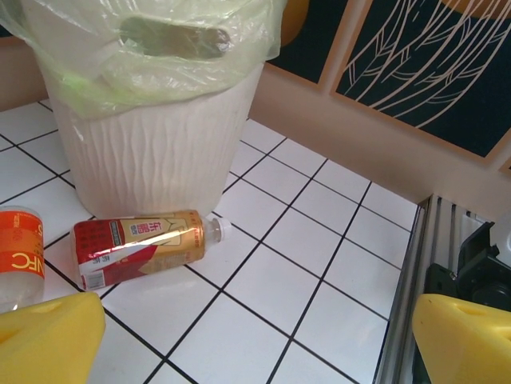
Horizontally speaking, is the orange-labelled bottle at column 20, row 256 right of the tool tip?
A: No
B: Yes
A

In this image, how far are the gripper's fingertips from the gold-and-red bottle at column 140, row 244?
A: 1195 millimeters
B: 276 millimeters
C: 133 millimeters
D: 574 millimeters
B

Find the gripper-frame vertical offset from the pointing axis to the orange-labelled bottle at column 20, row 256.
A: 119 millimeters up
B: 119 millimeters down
B

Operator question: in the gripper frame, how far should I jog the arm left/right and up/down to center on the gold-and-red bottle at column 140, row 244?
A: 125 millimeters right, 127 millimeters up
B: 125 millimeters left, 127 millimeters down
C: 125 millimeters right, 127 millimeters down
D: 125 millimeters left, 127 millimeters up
B

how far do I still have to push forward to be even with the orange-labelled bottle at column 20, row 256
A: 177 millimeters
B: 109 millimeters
A

